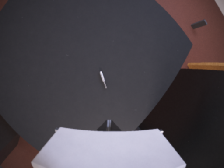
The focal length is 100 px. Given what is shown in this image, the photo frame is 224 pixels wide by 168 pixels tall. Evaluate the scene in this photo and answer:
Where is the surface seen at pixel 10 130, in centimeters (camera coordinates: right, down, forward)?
(-146.3, 67.0, 80.4)

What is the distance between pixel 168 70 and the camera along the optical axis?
0.441 metres

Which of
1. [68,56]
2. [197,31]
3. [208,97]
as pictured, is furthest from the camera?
[197,31]

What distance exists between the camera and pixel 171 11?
3.573 feet

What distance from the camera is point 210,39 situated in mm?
1285

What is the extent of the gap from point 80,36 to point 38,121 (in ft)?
1.461

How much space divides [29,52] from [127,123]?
1.861 feet

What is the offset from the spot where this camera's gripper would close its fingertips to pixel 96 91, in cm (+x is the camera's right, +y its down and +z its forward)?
(-5.8, -3.1, 25.0)

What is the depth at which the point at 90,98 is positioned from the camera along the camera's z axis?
0.406 m

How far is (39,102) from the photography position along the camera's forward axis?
1.231 feet

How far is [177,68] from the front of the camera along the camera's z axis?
0.448 meters

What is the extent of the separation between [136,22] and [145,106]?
0.389m

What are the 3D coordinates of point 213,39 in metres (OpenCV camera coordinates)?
(2.344, -1.023, 1.306)

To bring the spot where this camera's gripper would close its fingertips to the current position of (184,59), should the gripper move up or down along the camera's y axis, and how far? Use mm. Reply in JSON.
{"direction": "up", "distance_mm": 196}

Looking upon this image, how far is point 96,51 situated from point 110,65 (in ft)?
0.257

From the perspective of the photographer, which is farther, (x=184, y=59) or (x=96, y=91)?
(x=184, y=59)

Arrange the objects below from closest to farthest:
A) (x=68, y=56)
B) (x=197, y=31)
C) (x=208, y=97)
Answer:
(x=68, y=56)
(x=208, y=97)
(x=197, y=31)

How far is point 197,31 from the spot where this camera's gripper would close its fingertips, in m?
2.155

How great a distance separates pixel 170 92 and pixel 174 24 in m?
0.528

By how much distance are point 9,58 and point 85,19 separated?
0.437m

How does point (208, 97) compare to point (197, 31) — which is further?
point (197, 31)

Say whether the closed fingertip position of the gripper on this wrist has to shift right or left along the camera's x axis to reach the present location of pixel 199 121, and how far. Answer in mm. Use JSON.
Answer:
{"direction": "right", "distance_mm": 473}

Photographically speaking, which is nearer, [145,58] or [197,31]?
[145,58]

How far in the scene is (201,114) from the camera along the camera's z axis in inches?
14.91

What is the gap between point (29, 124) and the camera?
0.378 metres

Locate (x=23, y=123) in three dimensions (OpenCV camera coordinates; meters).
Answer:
(-0.484, 0.216, 0.371)

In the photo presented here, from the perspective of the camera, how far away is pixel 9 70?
32.5cm
